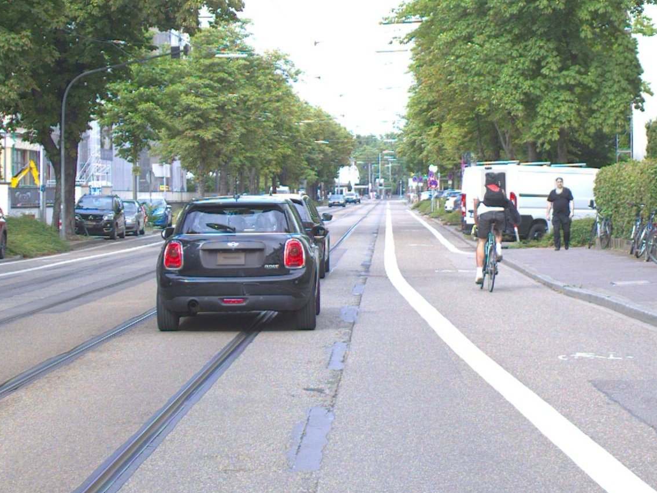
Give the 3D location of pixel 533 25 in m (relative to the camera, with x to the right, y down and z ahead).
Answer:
(6.54, -7.02, 63.18)

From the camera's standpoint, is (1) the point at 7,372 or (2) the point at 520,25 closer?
(1) the point at 7,372

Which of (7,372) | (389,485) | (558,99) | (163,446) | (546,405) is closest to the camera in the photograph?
(389,485)

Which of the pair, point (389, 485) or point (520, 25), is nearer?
point (389, 485)

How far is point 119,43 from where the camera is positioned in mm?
64703

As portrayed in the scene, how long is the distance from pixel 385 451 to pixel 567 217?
36.8 m

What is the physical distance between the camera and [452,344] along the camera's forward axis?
62.7ft

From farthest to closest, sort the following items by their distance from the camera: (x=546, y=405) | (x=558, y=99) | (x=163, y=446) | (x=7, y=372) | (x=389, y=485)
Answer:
(x=558, y=99)
(x=7, y=372)
(x=546, y=405)
(x=163, y=446)
(x=389, y=485)

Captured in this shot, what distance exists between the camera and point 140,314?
23.7 meters

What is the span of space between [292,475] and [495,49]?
53.3 meters

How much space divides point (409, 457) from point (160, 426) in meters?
2.22

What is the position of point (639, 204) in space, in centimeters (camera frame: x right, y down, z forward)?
(693, -93, 4420)

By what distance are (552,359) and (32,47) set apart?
3695 centimetres

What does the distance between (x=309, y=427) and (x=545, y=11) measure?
52.1m

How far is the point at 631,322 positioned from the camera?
22.2m

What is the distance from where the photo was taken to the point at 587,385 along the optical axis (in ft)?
50.1

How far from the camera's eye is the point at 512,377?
1588cm

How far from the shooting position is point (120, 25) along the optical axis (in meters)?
63.9

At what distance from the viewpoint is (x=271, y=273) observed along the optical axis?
66.0 feet

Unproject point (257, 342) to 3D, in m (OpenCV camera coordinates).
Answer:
(-0.71, 0.95, 19.83)

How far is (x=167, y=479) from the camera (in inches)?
402

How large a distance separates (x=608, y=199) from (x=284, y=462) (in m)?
44.4

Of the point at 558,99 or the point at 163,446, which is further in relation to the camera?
the point at 558,99
